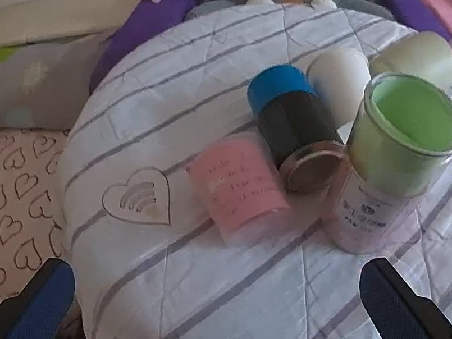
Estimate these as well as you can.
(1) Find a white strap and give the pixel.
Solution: This photo doesn't show any white strap.
(2) Point to a blue cap.
Solution: (279, 87)
(3) Is the pink cup at (242, 187) small enough across to fit a 12cm opening? Answer yes or no.
Solution: yes
